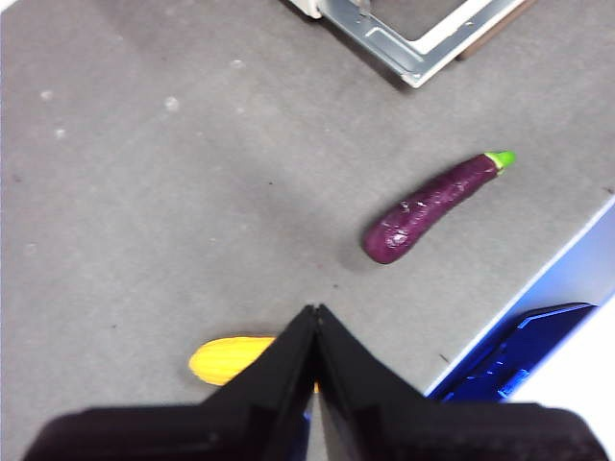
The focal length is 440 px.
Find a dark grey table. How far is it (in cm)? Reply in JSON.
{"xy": [174, 212], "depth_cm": 48.7}
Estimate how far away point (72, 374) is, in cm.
44.7
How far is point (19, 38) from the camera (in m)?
0.638
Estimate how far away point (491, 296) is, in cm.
39.2
